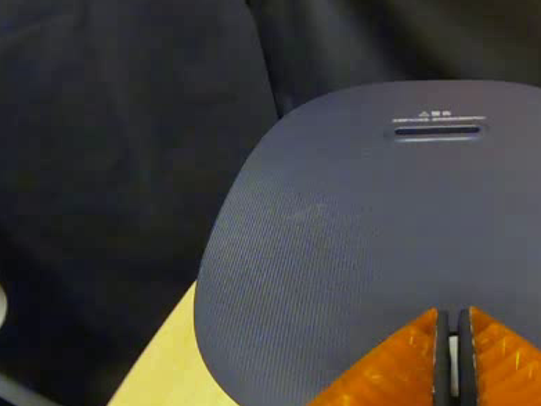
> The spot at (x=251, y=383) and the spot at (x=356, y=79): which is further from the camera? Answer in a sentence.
The spot at (x=356, y=79) is deeper.
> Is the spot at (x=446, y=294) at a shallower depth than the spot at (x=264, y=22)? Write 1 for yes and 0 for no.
1
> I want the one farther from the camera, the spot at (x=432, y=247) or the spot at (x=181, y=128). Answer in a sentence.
That would be the spot at (x=181, y=128).
